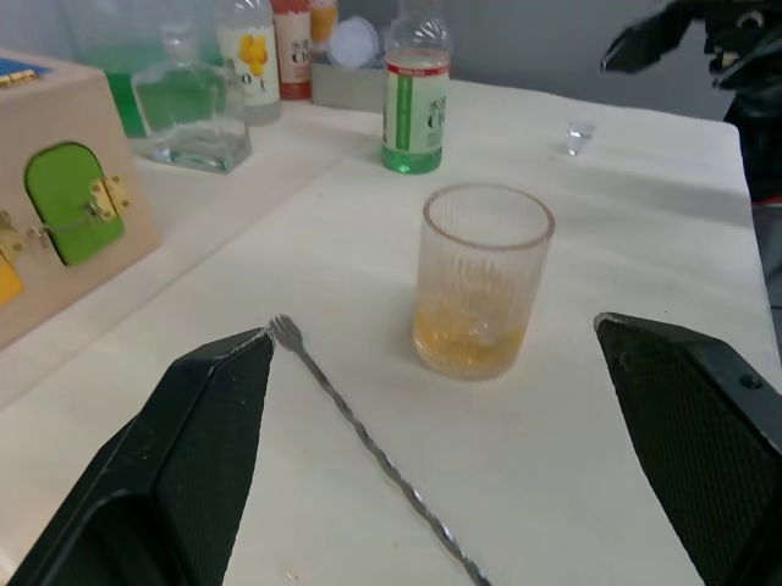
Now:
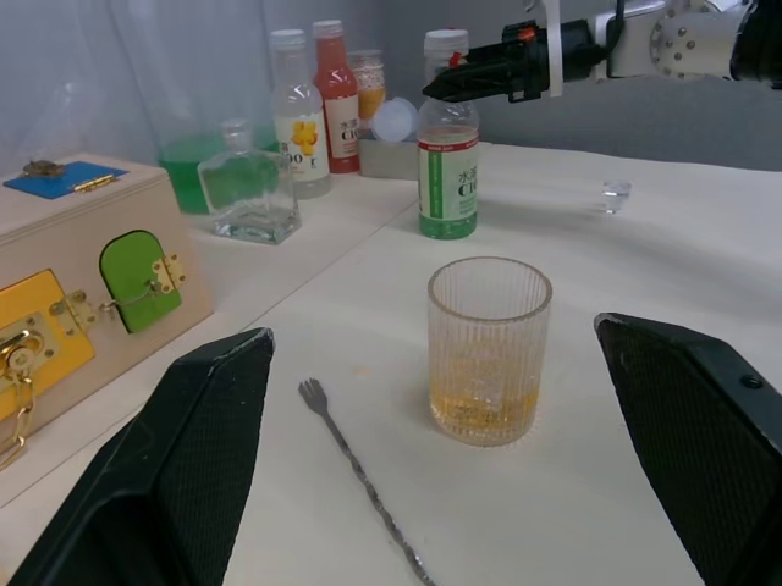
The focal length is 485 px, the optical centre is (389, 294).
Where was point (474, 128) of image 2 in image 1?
[447, 53]
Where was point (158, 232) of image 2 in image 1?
[95, 147]
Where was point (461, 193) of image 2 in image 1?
[430, 124]
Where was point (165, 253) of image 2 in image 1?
[105, 173]
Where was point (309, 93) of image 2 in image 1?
[259, 2]
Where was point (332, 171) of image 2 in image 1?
[282, 97]
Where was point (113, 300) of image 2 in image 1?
[44, 226]
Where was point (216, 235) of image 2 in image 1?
[155, 161]
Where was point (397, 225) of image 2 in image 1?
[358, 157]
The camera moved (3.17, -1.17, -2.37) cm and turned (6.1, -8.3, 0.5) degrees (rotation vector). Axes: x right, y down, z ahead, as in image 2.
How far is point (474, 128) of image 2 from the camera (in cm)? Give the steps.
Same point in image 1: (447, 53)
Lens distortion: small
Corrected for the turn = (447, 53) rotated by (-6.1, 8.3, -0.5) degrees = (514, 108)
Parallax in x = 514 - 474 = 40 px
Pixels from centre = 514 - 389 = 125 px
Depth = (focal length * move right - pixels from centre * move ahead) / parallax = (485 * 3.17 - 125 * (-2.37)) / 40 = (1537.45 - (-296.25)) / 40 = 1833.7 / 40 = 45.8 cm
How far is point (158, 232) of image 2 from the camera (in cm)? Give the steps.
Same point in image 1: (95, 147)
Lens distortion: small
Corrected for the turn = (95, 147) rotated by (-6.1, 8.3, -0.5) degrees = (189, 212)
Parallax in x = 189 - 158 = 31 px
Pixels from centre = 189 - 389 = -200 px
Depth = (focal length * move right - pixels from centre * move ahead) / parallax = (485 * 3.17 - (-200) * (-2.37)) / 31 = (1537.45 - 474) / 31 = 1063.45 / 31 = 34.3 cm
